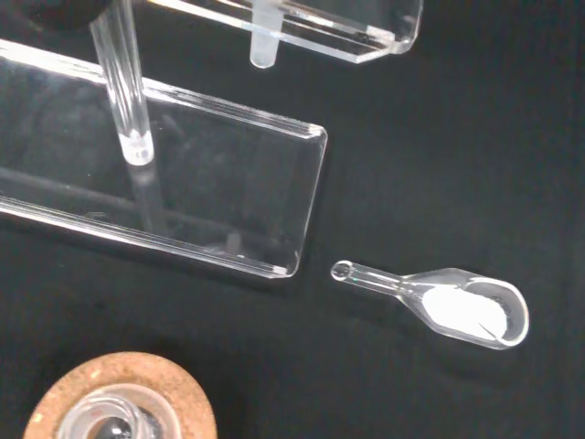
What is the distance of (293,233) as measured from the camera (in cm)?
30.8

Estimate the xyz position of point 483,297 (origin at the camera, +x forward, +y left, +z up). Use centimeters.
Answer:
(30.5, -10.3, -4.2)

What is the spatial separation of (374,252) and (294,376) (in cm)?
8.1

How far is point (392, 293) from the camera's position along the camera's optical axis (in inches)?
11.98

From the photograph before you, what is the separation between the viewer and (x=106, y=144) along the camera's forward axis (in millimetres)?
310

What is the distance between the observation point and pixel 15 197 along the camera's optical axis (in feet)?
0.96

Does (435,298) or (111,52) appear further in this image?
(435,298)

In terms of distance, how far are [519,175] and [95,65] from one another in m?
0.26

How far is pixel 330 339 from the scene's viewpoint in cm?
29.0

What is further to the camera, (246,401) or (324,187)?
(324,187)

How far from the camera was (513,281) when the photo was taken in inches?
12.60

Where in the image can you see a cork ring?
(120, 398)

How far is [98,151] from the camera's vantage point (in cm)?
30.8

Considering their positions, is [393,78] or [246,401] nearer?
[246,401]

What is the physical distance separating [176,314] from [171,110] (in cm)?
12.0

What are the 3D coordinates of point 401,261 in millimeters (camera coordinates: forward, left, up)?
(313, -60, -23)

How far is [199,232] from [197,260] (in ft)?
0.05

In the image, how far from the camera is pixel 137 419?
0.19m
